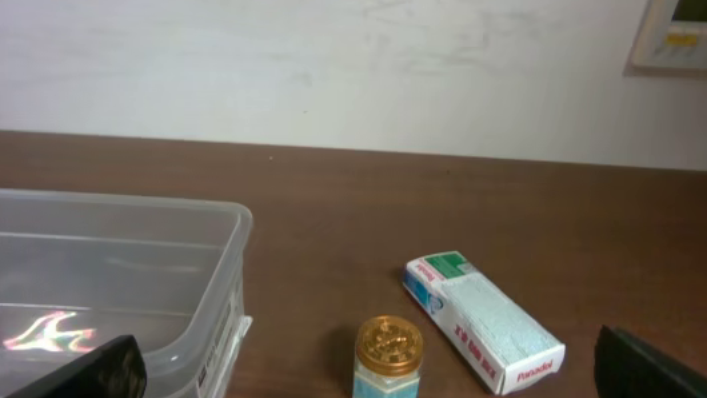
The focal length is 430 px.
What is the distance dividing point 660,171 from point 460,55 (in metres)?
0.340

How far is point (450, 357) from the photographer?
0.309 meters

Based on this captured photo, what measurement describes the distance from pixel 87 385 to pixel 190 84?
0.577m

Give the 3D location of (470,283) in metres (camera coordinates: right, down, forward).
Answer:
(0.089, 0.065, 0.331)

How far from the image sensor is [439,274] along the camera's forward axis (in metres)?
0.342

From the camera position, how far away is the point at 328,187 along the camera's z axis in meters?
0.525

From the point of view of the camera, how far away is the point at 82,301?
0.321 metres

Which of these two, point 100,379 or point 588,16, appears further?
point 588,16

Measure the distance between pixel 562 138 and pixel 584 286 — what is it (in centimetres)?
28.6

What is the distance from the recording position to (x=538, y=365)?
27.6cm

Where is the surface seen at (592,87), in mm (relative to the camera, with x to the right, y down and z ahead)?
(316, -147, 569)

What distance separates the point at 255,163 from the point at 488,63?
1.083 ft

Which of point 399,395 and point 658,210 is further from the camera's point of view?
point 658,210

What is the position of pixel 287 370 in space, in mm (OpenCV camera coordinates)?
(-45, 116, 292)

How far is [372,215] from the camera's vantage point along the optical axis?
0.474 m

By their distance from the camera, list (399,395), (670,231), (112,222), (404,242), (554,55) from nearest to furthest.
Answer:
(399,395)
(112,222)
(404,242)
(670,231)
(554,55)

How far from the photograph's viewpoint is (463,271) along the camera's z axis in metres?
0.344

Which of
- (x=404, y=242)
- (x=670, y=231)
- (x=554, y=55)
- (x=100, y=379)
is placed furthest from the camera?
(x=554, y=55)

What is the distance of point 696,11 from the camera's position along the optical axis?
50.9 cm

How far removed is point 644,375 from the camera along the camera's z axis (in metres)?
0.073

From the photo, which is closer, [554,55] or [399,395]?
[399,395]

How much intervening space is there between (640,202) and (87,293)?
1.953 feet

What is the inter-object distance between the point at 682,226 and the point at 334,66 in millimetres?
455
